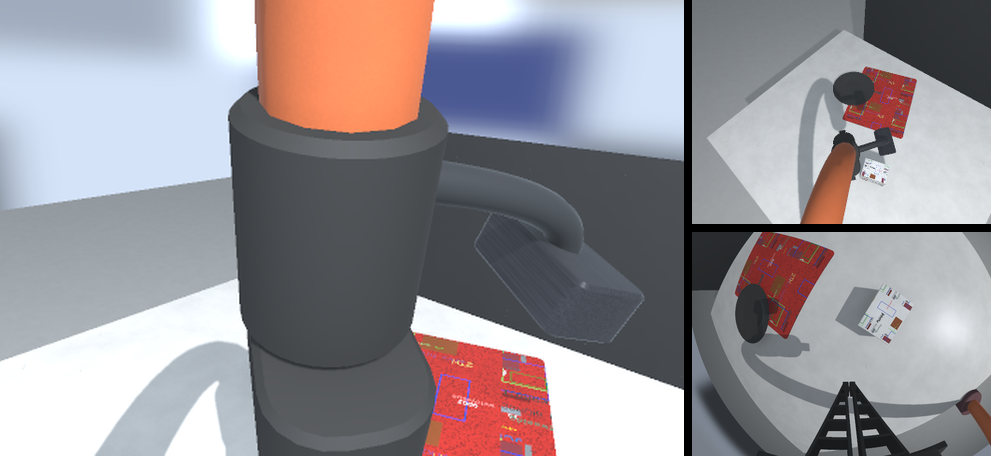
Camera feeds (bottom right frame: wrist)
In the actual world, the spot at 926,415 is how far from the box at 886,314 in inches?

12.9 inches

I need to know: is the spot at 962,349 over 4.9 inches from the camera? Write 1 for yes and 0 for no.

1

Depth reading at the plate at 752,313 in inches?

13.6 inches

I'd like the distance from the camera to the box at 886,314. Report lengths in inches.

7.8 inches

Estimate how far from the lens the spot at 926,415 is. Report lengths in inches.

11.4 inches

